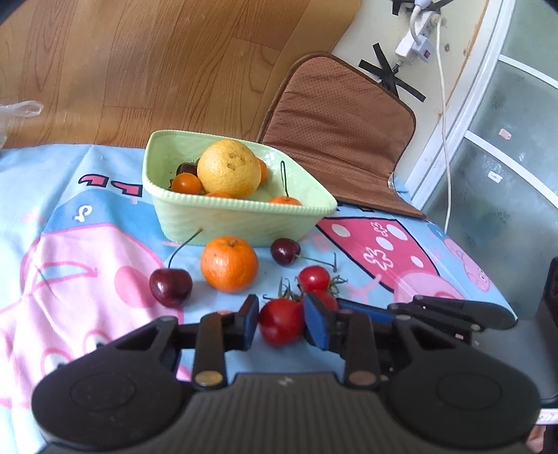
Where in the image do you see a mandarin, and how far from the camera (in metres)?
(229, 264), 0.165 metres

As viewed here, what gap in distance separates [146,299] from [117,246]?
0.178ft

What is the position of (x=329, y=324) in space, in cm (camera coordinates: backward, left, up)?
(-10.8, -1.9, -3.7)

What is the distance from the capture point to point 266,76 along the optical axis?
0.380 metres

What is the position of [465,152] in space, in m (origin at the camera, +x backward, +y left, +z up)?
(-0.553, -0.487, 0.239)

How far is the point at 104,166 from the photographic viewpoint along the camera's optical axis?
0.811 ft

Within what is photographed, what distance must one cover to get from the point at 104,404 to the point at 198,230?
158mm

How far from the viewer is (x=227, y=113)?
403 mm

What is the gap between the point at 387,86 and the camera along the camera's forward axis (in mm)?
465

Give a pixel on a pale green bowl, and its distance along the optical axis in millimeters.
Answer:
(241,220), 192 millimeters

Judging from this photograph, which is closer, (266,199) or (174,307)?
(174,307)

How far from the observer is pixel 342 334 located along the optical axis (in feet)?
0.342

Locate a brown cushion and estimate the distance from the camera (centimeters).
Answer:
(342, 143), 51.2 centimeters

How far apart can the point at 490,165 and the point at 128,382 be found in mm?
748

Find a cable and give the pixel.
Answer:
[444, 115]

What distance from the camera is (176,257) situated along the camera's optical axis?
188 mm

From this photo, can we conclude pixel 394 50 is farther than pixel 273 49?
Yes

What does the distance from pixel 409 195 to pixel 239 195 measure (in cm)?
60.3

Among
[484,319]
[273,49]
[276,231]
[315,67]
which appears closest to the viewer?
[484,319]

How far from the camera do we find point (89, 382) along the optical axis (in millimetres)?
45

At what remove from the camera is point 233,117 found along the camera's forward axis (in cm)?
41.2
